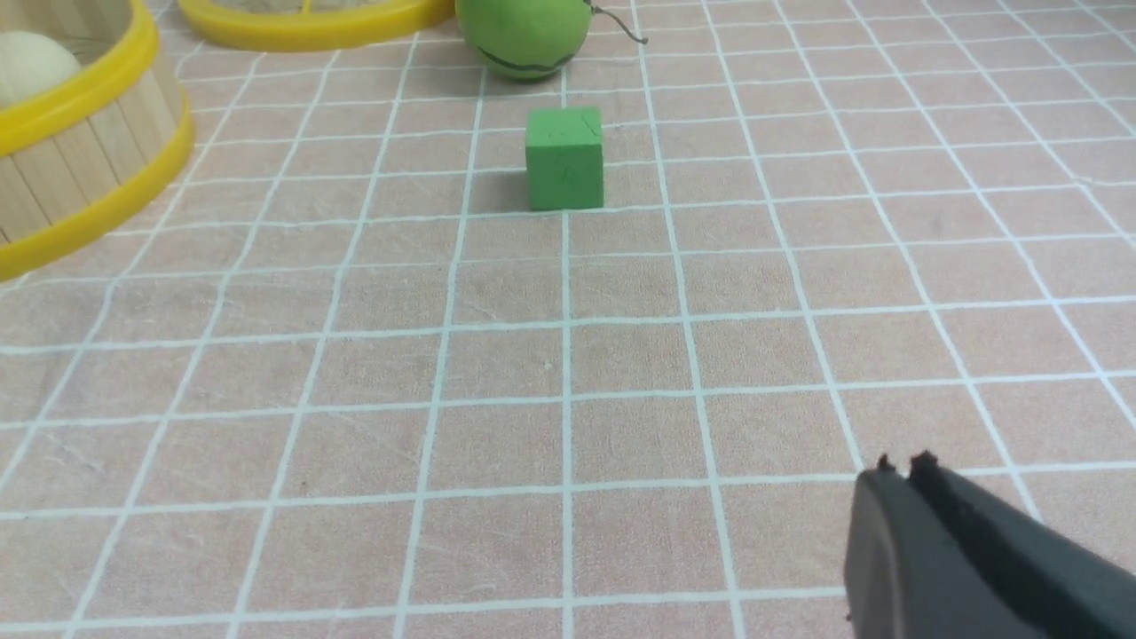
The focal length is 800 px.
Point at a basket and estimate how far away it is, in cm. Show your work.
Location: (349, 29)
Edges: (191, 26), (432, 26)
Size in pixels = 432 - 191 = 241 px
True size ≈ 16.0 cm
Distance = focal length * true size / size in pixels = 800 * 16.0 / 241 = 53.1 cm
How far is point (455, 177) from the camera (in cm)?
40.6
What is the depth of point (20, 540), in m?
0.259
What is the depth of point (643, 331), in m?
0.318
